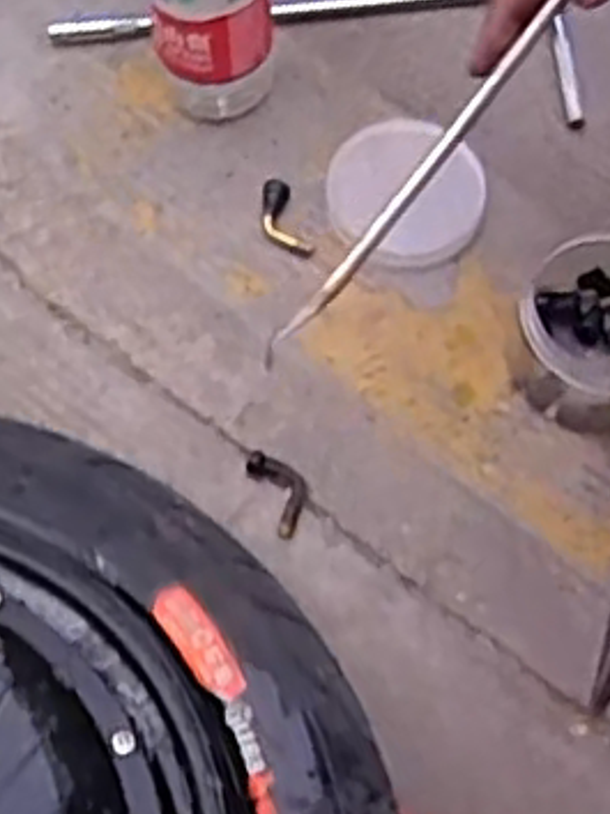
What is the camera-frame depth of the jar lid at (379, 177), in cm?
67.5
